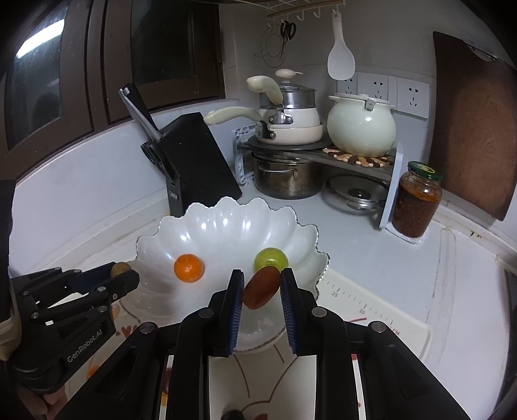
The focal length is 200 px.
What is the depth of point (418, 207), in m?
0.297
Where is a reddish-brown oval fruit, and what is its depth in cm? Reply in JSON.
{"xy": [261, 287], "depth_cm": 11.3}
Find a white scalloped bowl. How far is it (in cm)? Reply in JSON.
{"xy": [226, 222], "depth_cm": 36.1}
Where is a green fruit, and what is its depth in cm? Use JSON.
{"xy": [270, 257], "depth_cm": 26.5}
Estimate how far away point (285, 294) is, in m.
0.092
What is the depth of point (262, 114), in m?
0.420
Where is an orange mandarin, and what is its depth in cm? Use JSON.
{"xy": [189, 268], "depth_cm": 27.4}
